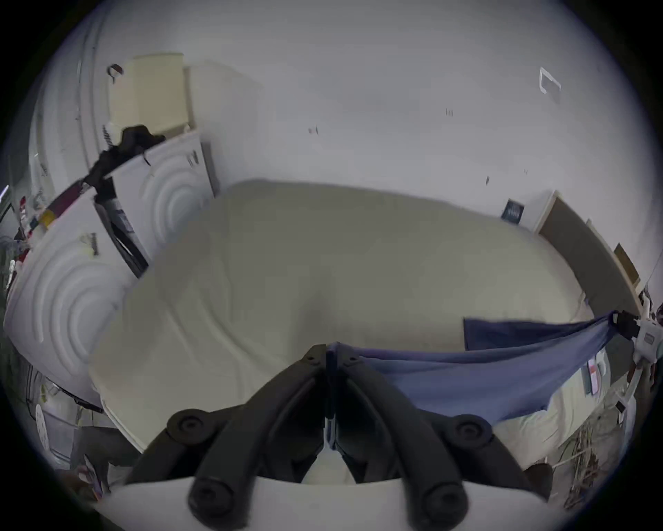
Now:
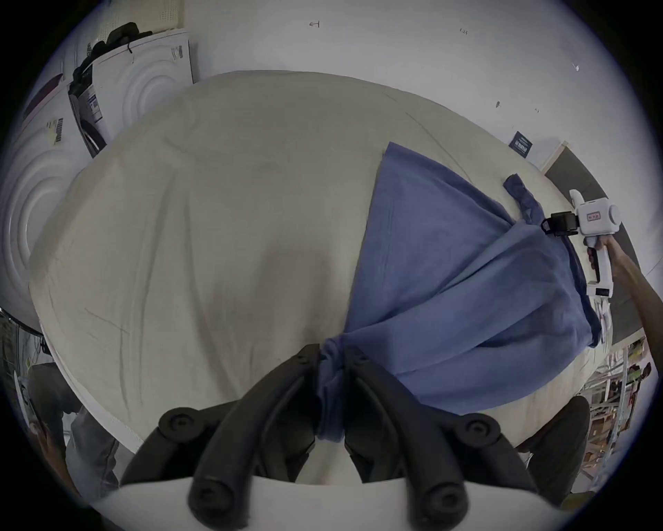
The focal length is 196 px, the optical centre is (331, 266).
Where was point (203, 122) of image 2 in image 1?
[239, 299]
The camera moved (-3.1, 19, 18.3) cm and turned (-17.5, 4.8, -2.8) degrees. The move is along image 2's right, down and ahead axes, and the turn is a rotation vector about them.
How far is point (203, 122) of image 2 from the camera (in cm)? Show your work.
Same point in image 1: (239, 299)
Lens distortion: too large to triangulate
Estimated depth ~ 23.3 cm
